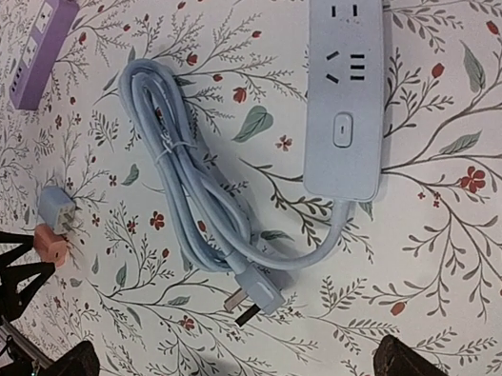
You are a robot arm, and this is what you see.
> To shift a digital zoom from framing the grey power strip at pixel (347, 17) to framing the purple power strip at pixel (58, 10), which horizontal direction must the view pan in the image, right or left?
Left
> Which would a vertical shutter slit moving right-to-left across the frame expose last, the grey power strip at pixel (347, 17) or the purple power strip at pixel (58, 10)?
The purple power strip
